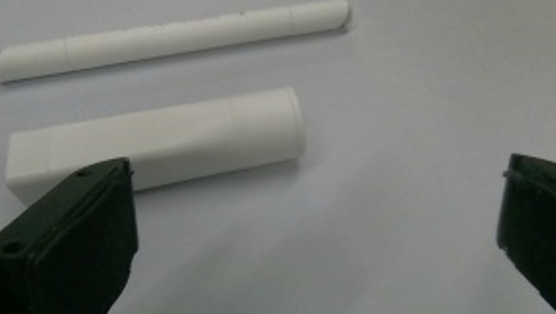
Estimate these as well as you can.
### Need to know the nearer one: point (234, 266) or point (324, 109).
point (234, 266)

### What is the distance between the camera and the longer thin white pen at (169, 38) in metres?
0.166

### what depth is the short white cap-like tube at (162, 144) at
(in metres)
0.125

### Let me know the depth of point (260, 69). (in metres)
0.173

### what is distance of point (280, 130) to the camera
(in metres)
0.131

